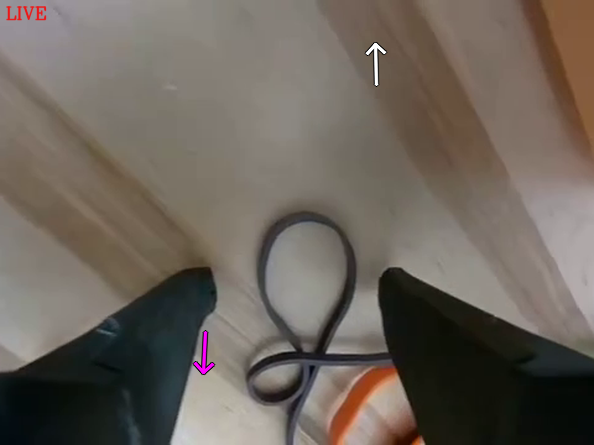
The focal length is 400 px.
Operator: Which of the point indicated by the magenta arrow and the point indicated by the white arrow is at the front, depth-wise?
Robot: The point indicated by the white arrow.
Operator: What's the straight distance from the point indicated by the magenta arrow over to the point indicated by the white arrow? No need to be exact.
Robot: 9 cm.
